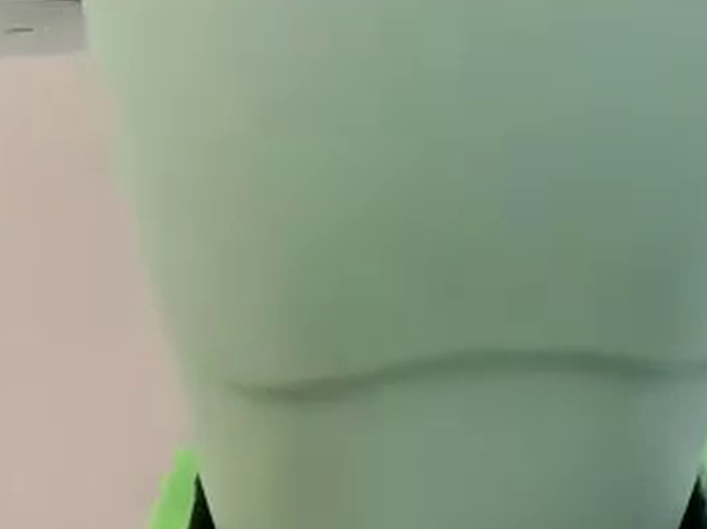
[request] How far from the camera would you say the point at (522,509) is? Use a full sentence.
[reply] The distance from the camera to the point at (522,509) is 8.7 centimeters.
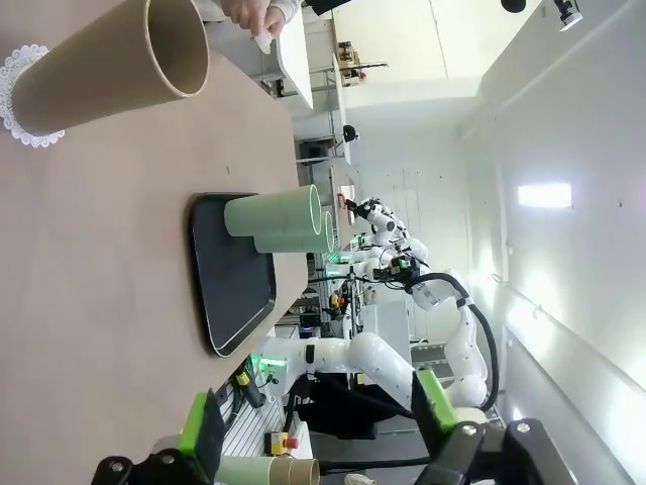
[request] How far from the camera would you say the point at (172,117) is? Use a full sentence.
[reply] The distance from the camera to the point at (172,117) is 46.4 centimeters.
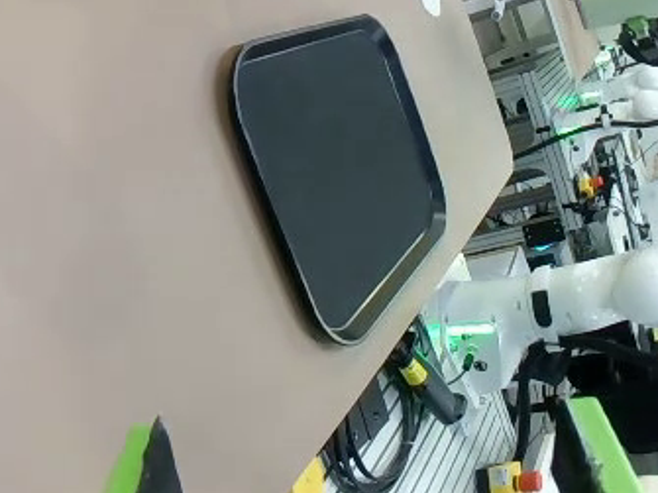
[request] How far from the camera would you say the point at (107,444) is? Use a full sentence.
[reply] The distance from the camera to the point at (107,444) is 36.9 centimeters.
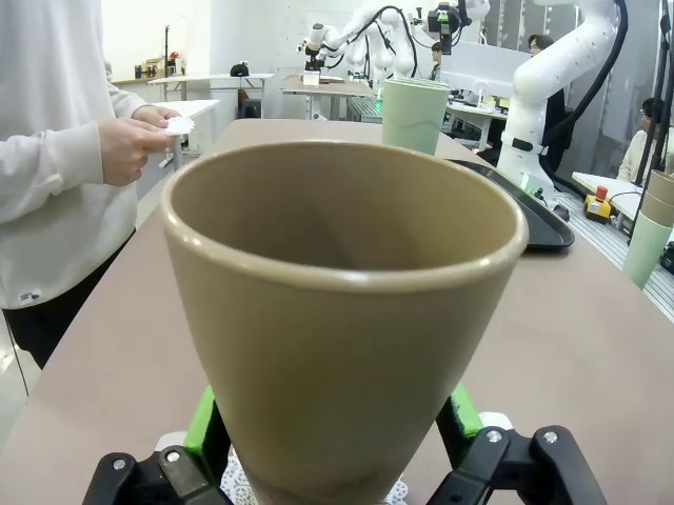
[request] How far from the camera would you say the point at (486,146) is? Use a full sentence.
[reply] The distance from the camera to the point at (486,146) is 264.8 centimeters.
